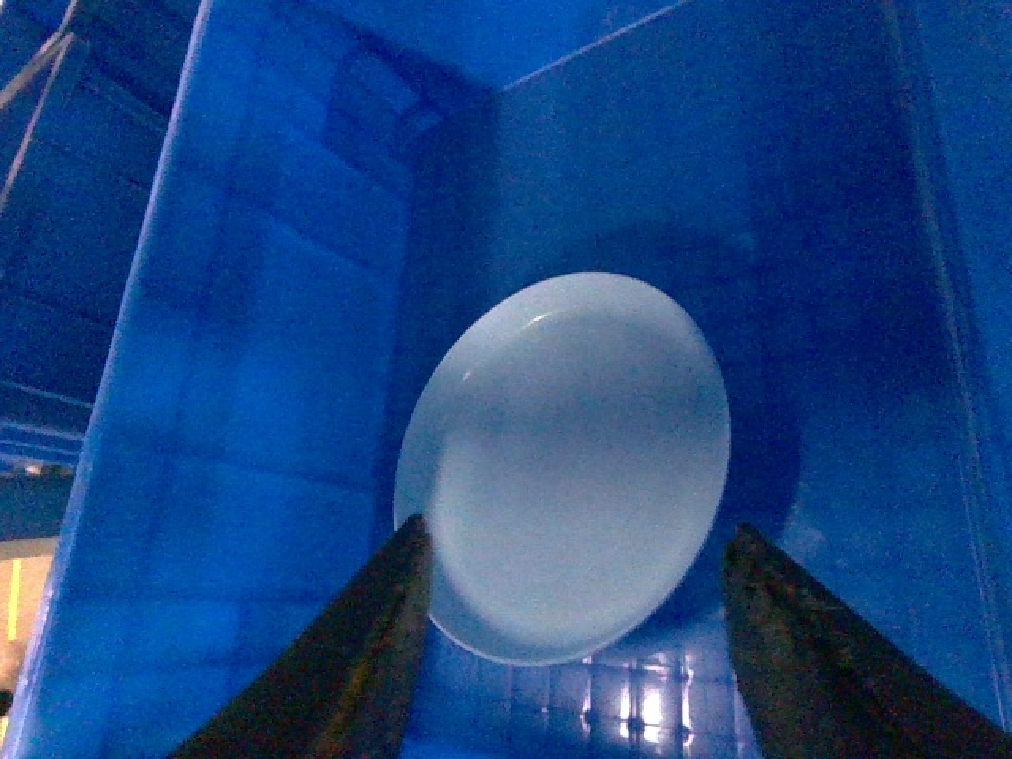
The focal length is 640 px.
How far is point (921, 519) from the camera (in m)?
0.233
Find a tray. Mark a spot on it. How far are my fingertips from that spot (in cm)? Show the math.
Where the fingertips would meet: pixel (573, 537), depth ≈ 10.1 cm
Tray: pixel (562, 465), depth ≈ 32.1 cm
Forward = object depth - fingertip depth = 32.1 - 10.1 = 22.0 cm
Right of the fingertips ≈ 1.4 cm
Down from the fingertips ≈ 1.4 cm
Distance = √(forward² + right² + down²) = √(22.0² + 1.4² + 1.4²) = 22.1 cm
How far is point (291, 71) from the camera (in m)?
0.368
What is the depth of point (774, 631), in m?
0.082
